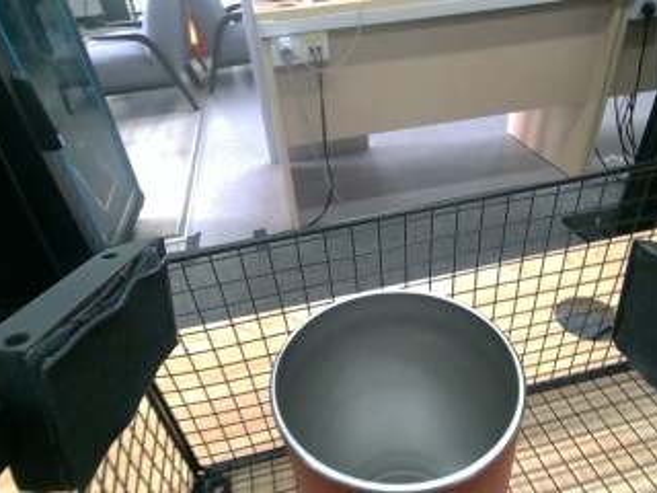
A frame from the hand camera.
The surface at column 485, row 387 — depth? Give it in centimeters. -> 17.1 centimeters.
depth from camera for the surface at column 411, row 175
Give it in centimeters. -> 198.0 centimeters.
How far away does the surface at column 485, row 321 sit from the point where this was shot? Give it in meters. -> 0.164 meters.
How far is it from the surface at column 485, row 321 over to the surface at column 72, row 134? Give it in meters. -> 1.481 meters.
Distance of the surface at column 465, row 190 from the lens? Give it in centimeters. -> 183.6 centimeters.
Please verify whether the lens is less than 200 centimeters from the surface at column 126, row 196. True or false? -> True.
